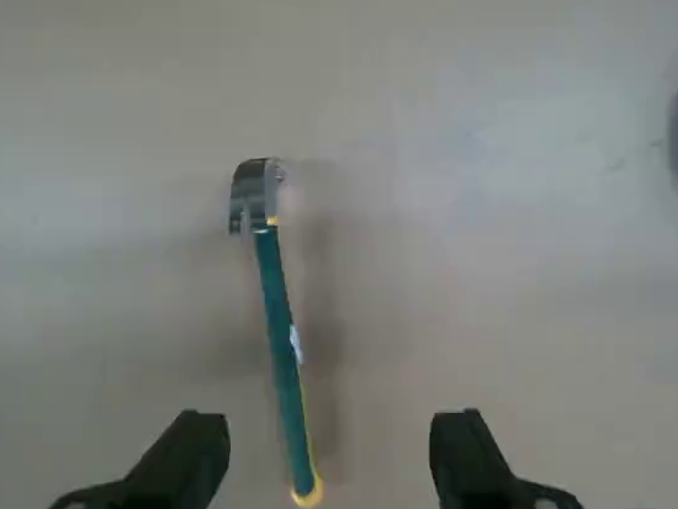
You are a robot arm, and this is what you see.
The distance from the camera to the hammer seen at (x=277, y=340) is 13.9 in.
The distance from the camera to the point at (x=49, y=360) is 16.4 in.
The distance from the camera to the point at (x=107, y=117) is 15.5 in.
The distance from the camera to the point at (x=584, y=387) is 15.4 in.
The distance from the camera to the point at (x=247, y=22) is 14.9 in.
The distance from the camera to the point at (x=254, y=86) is 15.1 in.
